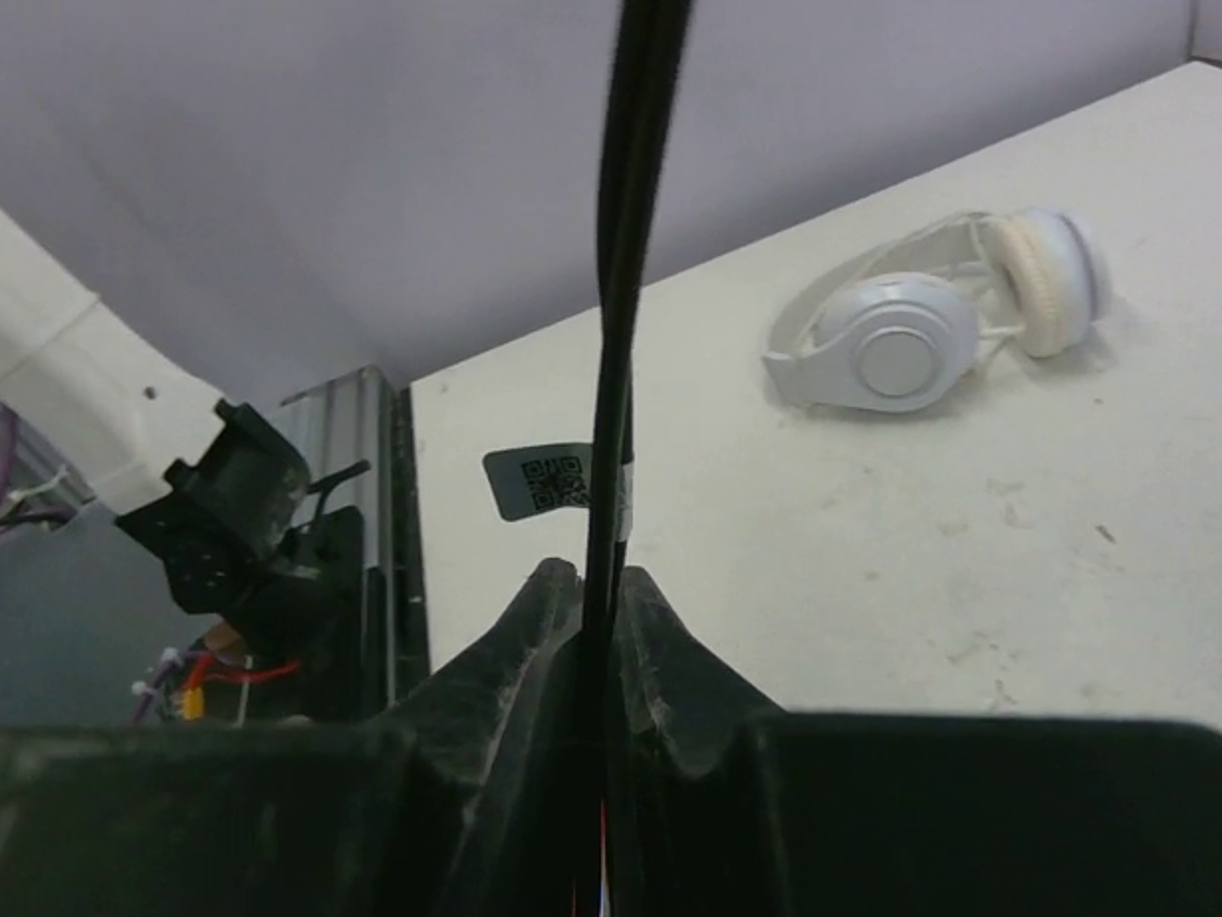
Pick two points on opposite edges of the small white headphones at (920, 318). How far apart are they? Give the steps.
Actual size ≈ 18.9 cm
Edge pixels: (773, 377), (1097, 248)
Size in the image = √((1097 − 773)² + (377 − 248)²) = 349 px
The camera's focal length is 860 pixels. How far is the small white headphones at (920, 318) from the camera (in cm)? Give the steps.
Depth = focal length × actual size / size in the image = 860 × 18.9 / 349 = 46.6 cm
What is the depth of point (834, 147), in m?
0.72
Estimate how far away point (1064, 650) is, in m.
0.38
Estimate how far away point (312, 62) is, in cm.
60.4
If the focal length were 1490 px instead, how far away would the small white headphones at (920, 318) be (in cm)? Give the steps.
Depth = focal length × actual size / size in the image = 1490 × 18.9 / 349 = 80.7 cm
